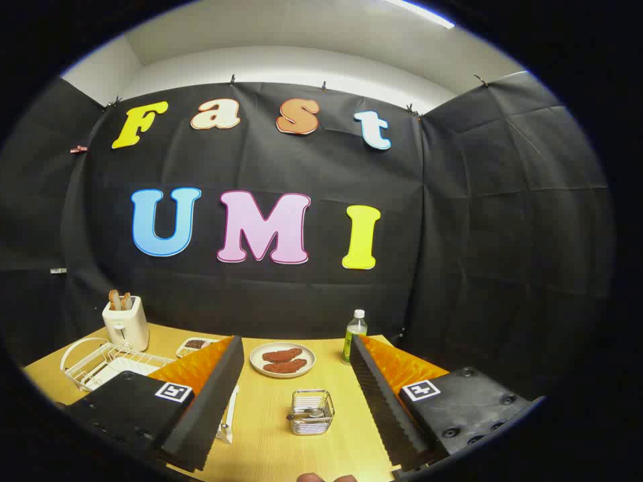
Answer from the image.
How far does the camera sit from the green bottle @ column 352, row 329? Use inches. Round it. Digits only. 22
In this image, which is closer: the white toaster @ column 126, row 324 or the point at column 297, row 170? white toaster @ column 126, row 324
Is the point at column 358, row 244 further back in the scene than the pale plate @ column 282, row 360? yes
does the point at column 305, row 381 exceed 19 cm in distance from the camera yes
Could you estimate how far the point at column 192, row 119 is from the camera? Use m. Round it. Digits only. 0.70
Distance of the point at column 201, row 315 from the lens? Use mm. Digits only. 688
